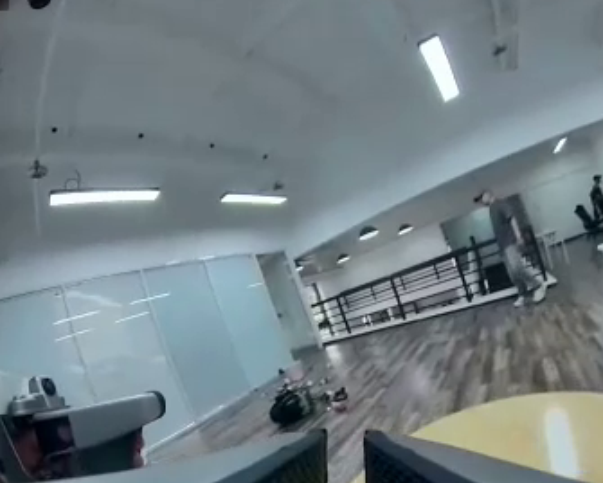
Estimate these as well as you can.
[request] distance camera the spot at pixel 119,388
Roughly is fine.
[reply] 10 feet
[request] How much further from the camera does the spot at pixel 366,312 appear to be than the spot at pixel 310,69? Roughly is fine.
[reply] 7 feet
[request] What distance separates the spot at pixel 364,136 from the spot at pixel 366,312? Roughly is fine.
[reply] 11 feet
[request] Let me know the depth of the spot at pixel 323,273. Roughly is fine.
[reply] 21 feet
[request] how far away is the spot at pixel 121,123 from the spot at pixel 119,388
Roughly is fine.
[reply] 11 feet
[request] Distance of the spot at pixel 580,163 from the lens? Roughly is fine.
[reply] 14 feet
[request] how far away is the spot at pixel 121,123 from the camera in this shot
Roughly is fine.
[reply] 10 feet
